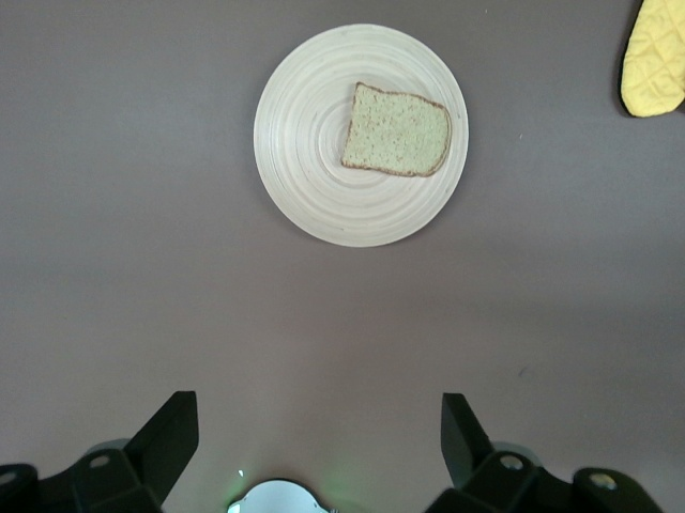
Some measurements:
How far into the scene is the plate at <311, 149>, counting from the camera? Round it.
~61 centimeters
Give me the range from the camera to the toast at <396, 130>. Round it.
~59 centimeters
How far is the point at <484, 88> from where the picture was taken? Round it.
~61 centimeters
